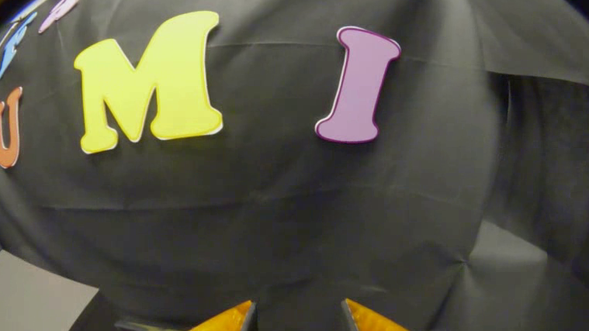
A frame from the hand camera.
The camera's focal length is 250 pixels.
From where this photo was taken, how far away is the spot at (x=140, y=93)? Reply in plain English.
Relative to the camera, the spot at (x=140, y=93) sits at a depth of 428 mm.
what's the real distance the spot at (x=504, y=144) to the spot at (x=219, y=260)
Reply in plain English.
The distance separating the spot at (x=504, y=144) and the spot at (x=219, y=260) is roughly 743 mm.
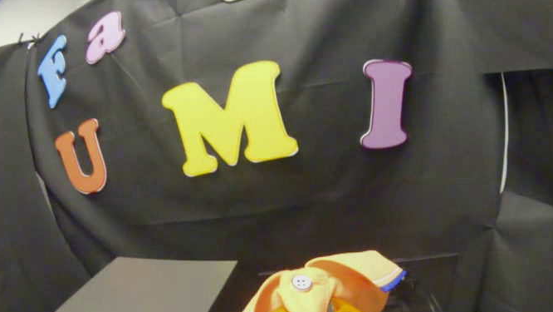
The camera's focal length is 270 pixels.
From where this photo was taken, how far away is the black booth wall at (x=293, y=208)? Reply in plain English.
Relative to the camera, the black booth wall at (x=293, y=208) sits at a depth of 796 mm.
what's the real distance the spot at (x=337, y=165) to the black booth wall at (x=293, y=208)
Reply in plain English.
The distance separating the spot at (x=337, y=165) and the black booth wall at (x=293, y=208) is roughly 199 mm.
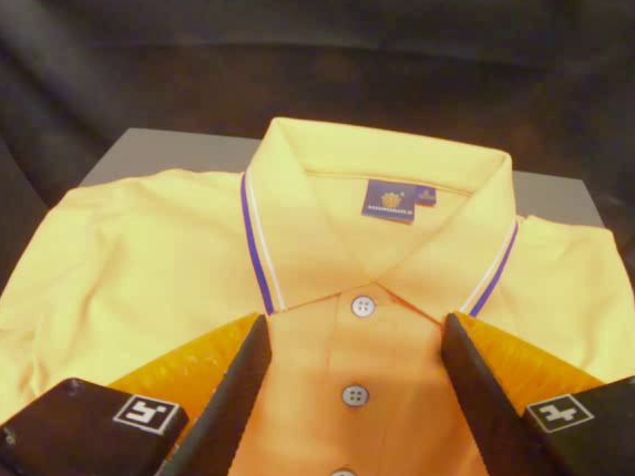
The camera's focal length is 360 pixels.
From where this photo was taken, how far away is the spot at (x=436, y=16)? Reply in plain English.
Relative to the camera, the spot at (x=436, y=16) sits at a depth of 381 mm.
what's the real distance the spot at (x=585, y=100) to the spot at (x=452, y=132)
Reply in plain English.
The distance separating the spot at (x=585, y=100) and the spot at (x=452, y=132) is roughly 267 mm.
